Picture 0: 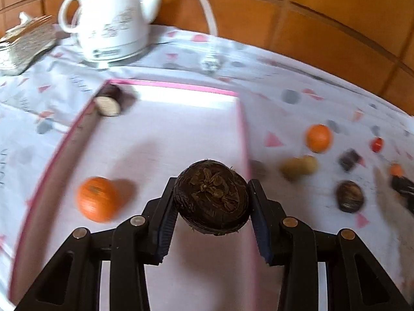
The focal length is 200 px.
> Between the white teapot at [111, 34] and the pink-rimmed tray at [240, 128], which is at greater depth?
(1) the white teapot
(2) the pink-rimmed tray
1
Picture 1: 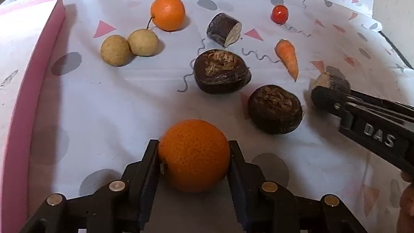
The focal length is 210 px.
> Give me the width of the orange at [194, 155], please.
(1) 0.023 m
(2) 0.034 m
2
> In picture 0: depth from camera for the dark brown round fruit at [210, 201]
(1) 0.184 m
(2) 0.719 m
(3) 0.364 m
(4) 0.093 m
4
